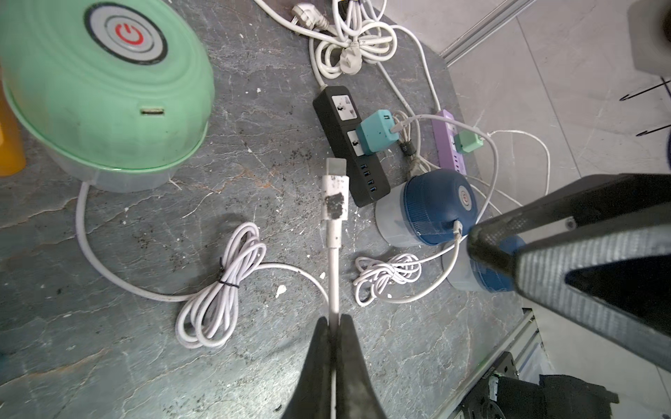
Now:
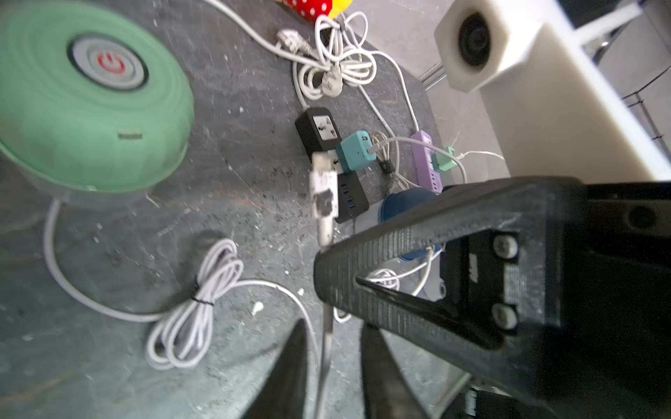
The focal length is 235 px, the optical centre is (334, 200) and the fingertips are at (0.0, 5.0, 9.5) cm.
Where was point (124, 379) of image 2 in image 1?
[157, 355]
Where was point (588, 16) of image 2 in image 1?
out of view
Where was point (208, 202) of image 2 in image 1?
[229, 185]
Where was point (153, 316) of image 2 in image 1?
[182, 296]
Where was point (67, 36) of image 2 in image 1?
[83, 5]
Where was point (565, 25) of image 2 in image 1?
out of view
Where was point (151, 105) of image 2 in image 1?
[171, 80]
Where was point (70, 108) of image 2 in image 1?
[90, 82]
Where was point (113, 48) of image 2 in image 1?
[130, 18]
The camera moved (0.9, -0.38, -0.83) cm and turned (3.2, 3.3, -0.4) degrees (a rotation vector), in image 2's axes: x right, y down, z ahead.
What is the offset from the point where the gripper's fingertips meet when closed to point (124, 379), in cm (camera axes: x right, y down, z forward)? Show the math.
Same point in image 1: (157, 355)
Lens distortion: small
With the camera's turn undone = (157, 355) rotated by (-3.2, -3.3, 0.4) degrees = (126, 381)
Disparity in x = 126 − 124 = 2 px, too small to triangulate
Depth by eye ≈ 16.4 cm
Right of the camera ≈ -14.7 cm
Down from the camera ≈ 11.7 cm
From the fingertips = (right, down, depth) − fingertips = (-14.7, 11.7, 16.4) − (0.0, 5.0, 9.5) = (-14.7, 6.7, 6.9) cm
If I closed now, would that point be between the fingertips? no
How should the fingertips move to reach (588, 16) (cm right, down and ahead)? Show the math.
Same point in image 1: out of view, so can't triangulate
Depth by eye ≈ 8.0 cm
Right of the camera ≈ 8.7 cm
Down from the camera ≈ -5.9 cm
From the fingertips = (right, down, depth) − fingertips = (8.7, -5.9, 8.0) − (0.0, 5.0, 9.5) = (8.7, -10.9, -1.5) cm
If I closed now, would that point be between the fingertips? no
